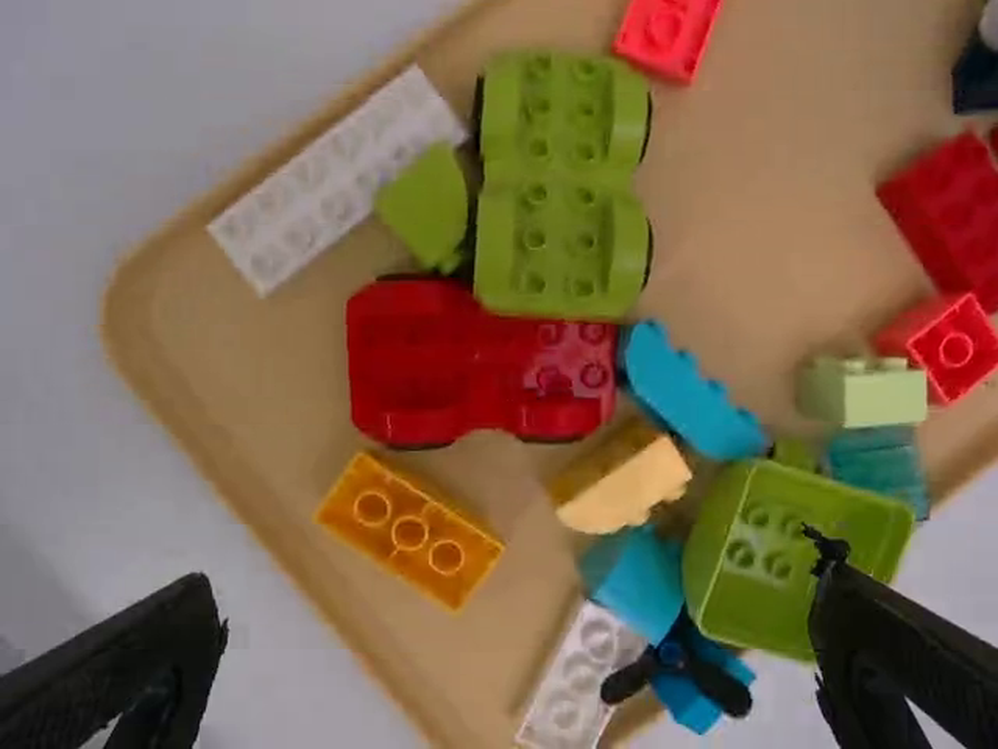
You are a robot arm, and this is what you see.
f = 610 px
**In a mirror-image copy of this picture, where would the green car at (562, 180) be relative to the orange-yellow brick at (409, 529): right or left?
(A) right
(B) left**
(B)

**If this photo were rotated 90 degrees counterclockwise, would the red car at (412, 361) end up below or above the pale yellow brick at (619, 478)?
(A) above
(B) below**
(B)

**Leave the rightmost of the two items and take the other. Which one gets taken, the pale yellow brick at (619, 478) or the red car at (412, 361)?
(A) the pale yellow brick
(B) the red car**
(B)

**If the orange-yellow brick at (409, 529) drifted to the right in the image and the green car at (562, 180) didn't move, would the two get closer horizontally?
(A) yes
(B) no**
(A)

